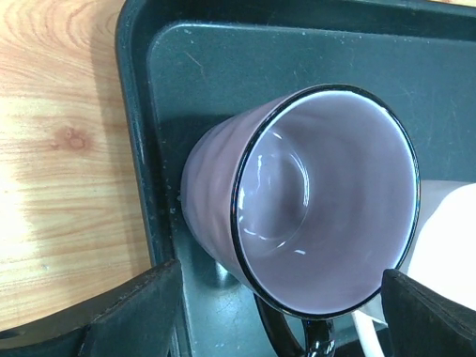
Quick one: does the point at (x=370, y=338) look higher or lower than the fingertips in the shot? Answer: lower
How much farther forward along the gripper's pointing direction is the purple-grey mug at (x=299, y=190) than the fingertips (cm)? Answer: roughly 7.6 cm
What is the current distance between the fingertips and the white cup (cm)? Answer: roughly 9.3 cm
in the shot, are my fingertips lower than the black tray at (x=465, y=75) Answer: yes
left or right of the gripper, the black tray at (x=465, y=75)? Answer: right
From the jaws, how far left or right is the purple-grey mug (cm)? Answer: right 1.0 cm
